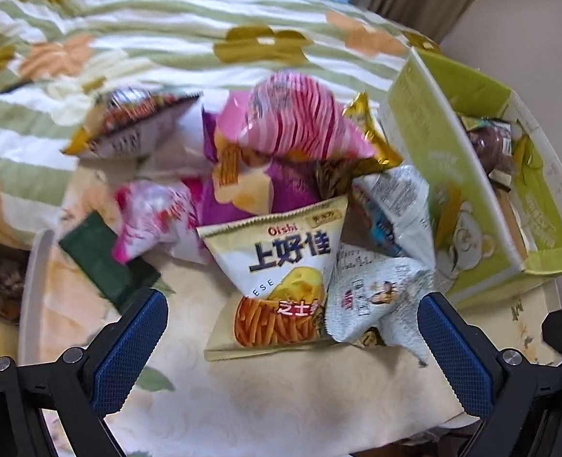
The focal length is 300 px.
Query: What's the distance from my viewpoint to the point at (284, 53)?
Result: 27.7 inches
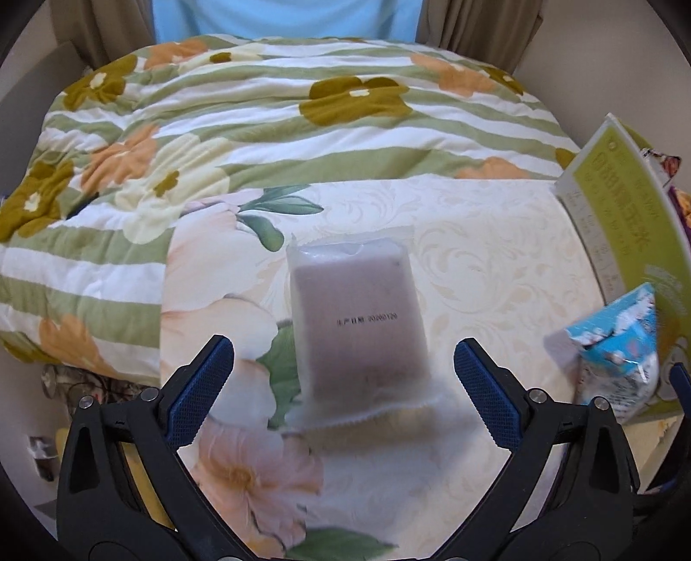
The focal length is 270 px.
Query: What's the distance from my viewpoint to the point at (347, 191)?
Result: 8.3 inches
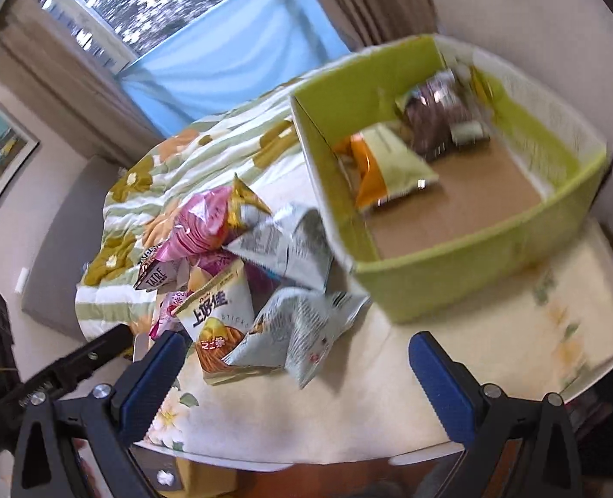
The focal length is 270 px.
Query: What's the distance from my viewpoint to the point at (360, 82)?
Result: 12.9 inches
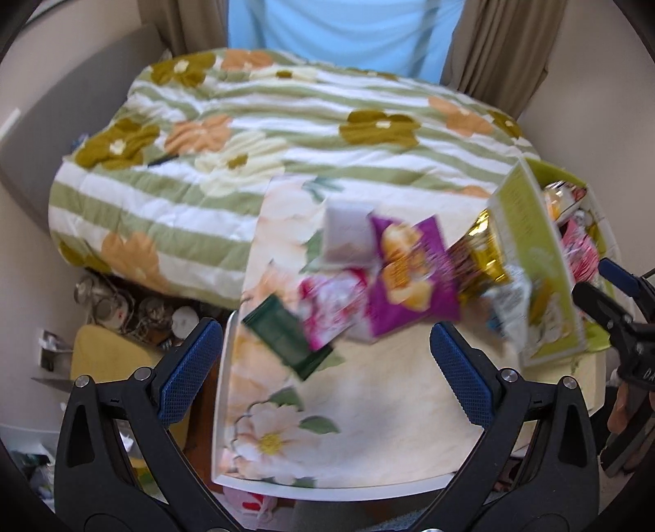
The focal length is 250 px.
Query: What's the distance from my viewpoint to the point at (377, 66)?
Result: 46.2 inches
